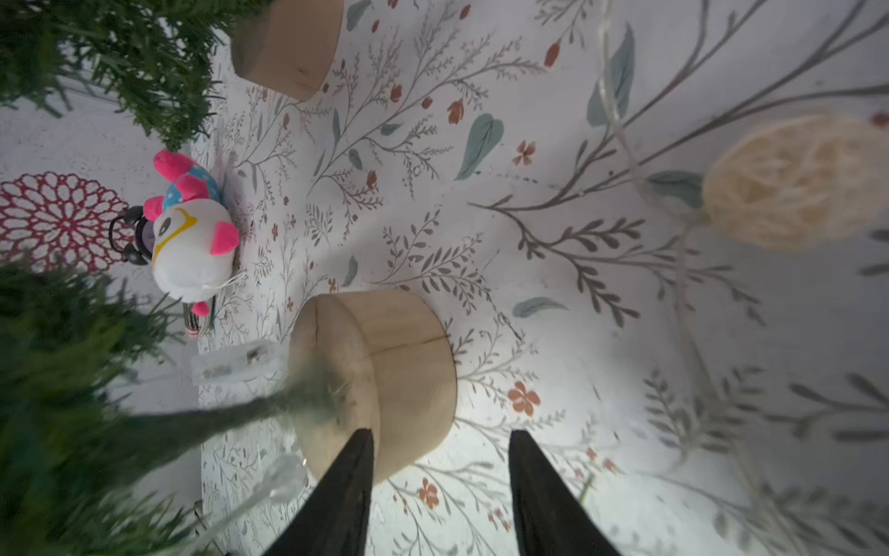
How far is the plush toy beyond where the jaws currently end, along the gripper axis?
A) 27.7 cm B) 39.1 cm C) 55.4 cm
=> A
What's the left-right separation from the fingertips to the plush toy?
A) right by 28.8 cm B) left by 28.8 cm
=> B
